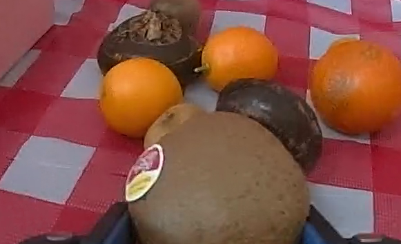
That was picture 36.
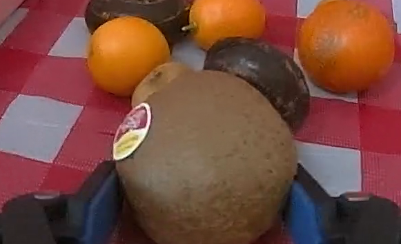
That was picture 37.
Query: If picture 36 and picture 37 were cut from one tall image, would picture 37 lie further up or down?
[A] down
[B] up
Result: A
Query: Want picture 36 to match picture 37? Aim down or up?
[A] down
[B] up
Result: A
